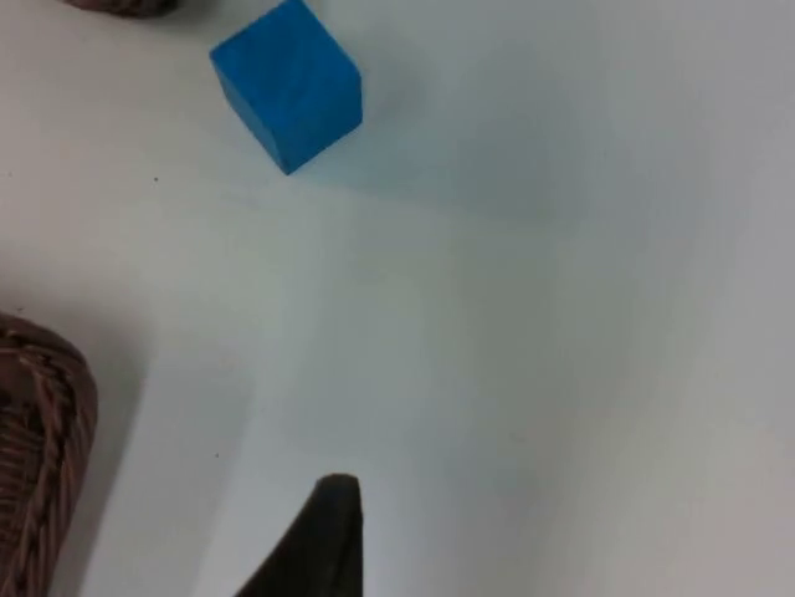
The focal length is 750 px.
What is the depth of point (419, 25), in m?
0.399
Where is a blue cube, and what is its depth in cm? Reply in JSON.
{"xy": [288, 77], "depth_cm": 33.7}
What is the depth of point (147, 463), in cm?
34.8
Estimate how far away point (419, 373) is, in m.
0.360
